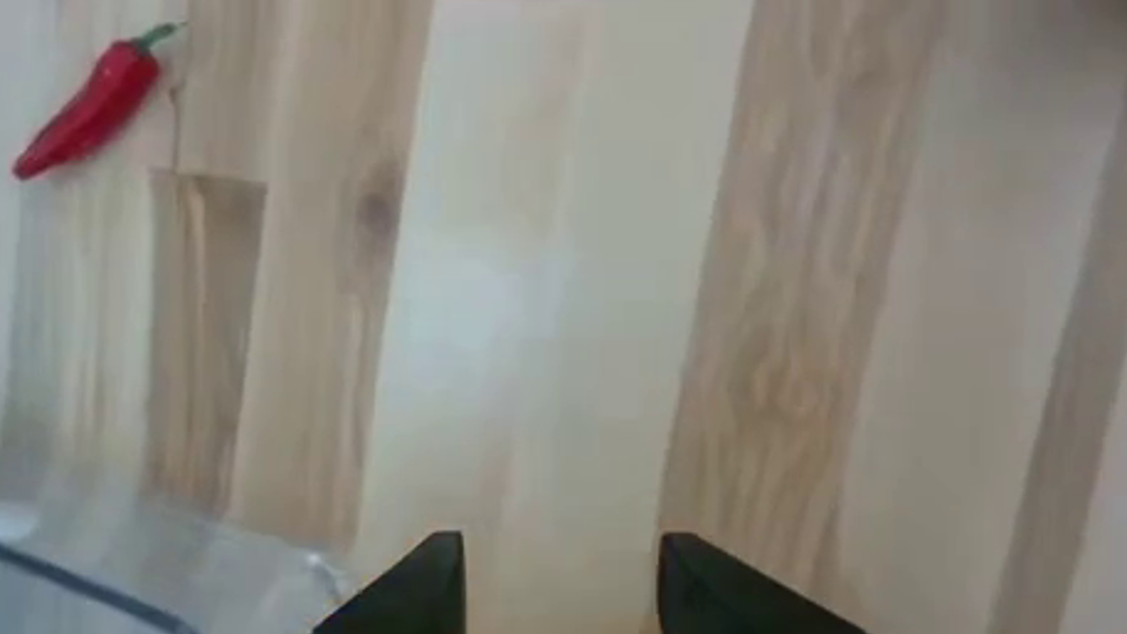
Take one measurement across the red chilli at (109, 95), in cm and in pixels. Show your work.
Physical size ≈ 5.7 cm
Endpoints: (50, 169), (166, 25)
Size in the image = √((166 − 50)² + (169 − 25)²) = 185 px
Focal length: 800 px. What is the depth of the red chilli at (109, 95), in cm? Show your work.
Depth = focal length × physical size / size in the image = 800 × 5.7 / 185 = 24.6 cm
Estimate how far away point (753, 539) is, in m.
0.220
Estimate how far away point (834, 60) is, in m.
0.203
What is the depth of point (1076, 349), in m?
0.198
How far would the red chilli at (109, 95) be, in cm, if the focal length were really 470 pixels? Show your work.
Depth = focal length × physical size / size in the image = 470 × 5.7 / 185 = 14.5 cm
